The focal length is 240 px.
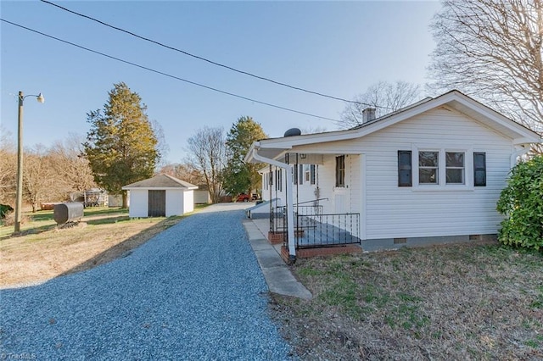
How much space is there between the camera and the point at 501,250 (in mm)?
6465

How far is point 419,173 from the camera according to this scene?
6.89m

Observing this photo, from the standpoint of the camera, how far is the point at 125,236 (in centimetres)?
1011

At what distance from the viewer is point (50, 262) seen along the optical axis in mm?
6785

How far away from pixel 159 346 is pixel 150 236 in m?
7.94

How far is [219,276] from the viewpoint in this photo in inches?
203

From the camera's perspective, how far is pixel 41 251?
26.9ft

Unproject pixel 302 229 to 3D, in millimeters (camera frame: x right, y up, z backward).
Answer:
(1048, -1651, -8258)

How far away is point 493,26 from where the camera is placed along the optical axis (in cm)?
1139

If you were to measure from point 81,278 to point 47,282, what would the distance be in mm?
628

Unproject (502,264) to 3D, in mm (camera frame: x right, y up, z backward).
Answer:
(5208, -1902, -5496)

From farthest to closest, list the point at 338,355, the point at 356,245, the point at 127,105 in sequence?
the point at 127,105 → the point at 356,245 → the point at 338,355

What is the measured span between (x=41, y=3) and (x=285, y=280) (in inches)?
327

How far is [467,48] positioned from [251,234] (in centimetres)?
1427

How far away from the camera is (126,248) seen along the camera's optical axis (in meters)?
8.02

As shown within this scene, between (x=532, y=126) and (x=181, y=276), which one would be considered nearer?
(x=181, y=276)

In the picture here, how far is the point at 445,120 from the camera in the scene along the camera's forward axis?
697cm

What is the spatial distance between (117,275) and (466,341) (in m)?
6.17

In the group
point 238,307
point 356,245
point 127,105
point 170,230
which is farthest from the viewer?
point 127,105

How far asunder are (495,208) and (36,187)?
32.2m

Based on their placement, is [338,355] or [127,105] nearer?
[338,355]

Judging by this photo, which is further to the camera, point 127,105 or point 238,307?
point 127,105

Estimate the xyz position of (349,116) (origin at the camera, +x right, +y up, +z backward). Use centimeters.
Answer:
(884, 722, -2748)
